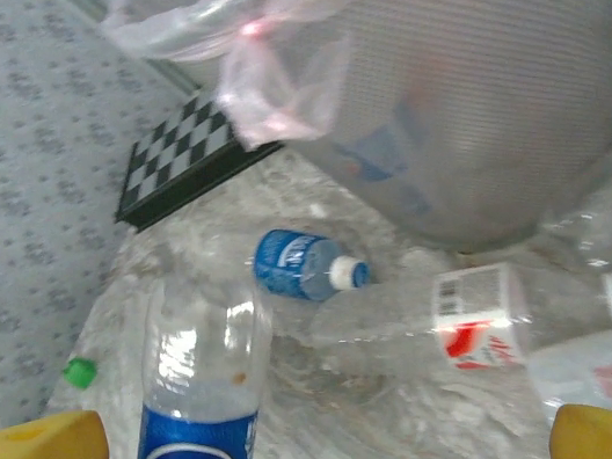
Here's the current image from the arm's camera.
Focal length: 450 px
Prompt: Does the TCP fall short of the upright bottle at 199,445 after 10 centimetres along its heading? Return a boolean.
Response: False

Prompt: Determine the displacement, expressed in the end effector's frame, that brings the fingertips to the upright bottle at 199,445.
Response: The hand-frame displacement from the fingertips to the upright bottle at 199,445 is 5.7 centimetres to the left, 9.1 centimetres down and 7.8 centimetres forward.

